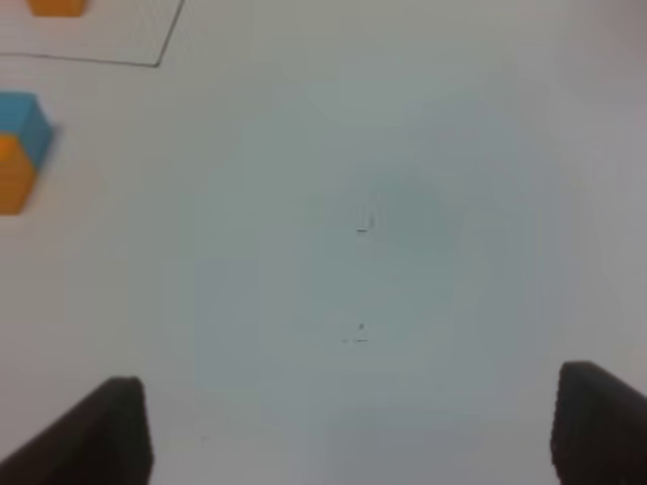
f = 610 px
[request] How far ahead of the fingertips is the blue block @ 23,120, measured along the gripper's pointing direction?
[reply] 32.9 cm ahead.
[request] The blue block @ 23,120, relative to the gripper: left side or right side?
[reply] The answer is left.
